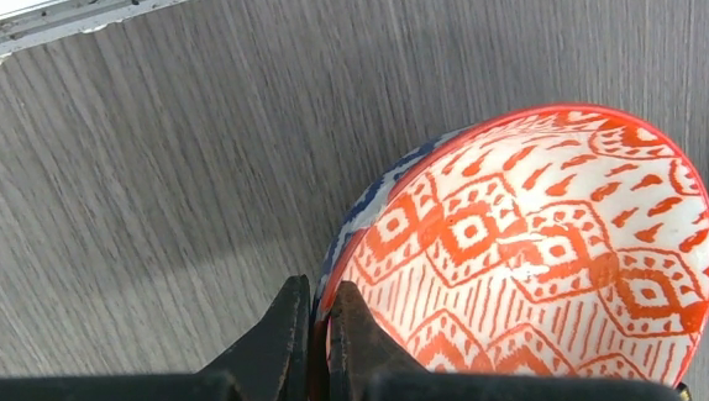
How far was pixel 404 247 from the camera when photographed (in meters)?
0.16

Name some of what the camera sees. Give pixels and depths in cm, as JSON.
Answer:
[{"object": "red-patterned bowl", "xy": [544, 239], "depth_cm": 17.7}]

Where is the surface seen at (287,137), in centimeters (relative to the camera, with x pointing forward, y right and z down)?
(15.7, -2.0, -1.8)

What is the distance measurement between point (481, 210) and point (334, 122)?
54mm

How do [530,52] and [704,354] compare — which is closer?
[530,52]

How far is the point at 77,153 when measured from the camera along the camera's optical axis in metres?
0.13

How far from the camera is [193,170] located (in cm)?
14.8

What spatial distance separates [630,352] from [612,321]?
0.01 m

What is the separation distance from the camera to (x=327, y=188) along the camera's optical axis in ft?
0.55

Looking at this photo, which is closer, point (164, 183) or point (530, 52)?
point (164, 183)

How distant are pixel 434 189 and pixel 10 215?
114 millimetres

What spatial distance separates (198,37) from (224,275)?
2.69 inches

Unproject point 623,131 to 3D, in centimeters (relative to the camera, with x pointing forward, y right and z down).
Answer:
(14.2, 6.9, -1.8)

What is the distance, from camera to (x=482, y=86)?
7.13 inches

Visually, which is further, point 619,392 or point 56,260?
point 56,260

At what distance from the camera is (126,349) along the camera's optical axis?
0.15m

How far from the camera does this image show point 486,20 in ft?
0.57

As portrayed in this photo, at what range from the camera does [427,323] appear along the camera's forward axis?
17.3cm
